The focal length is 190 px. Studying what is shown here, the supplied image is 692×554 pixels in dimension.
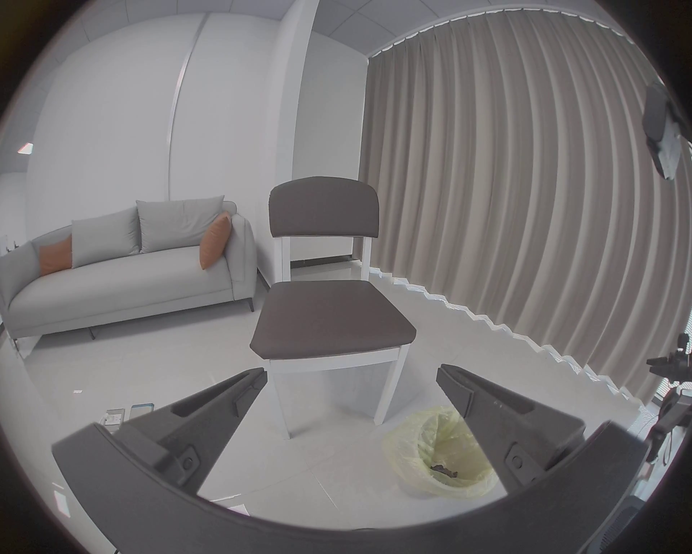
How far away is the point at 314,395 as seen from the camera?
682 millimetres

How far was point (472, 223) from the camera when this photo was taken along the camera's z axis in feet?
4.210

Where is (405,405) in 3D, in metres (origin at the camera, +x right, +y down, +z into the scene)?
(0.238, 0.521, 0.652)

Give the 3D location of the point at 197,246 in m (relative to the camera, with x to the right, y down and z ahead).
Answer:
(-1.103, -0.225, 1.139)

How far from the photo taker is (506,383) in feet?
2.269

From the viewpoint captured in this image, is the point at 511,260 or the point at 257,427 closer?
the point at 257,427

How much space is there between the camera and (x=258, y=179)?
1.356 metres

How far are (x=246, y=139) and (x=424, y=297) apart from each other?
2.248 m

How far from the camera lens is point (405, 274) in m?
1.982

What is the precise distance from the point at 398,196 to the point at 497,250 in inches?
43.61

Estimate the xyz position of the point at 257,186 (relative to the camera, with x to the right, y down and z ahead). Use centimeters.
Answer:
(-75.9, -77.6, 140.2)

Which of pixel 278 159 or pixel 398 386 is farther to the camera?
pixel 278 159

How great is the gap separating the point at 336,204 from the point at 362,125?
2.210m

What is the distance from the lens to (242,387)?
0.226ft

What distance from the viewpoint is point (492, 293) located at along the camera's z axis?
49.58 inches

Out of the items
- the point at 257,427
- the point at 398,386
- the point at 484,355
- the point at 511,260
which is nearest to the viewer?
the point at 257,427

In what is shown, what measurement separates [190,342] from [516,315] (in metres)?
2.177

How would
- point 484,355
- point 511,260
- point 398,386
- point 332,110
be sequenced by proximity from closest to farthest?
point 398,386 → point 484,355 → point 511,260 → point 332,110

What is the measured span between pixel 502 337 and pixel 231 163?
2646 mm

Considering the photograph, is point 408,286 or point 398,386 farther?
point 408,286

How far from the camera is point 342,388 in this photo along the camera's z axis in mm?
729

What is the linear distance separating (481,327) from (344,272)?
152.3 centimetres

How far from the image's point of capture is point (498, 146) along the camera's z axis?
3.243ft
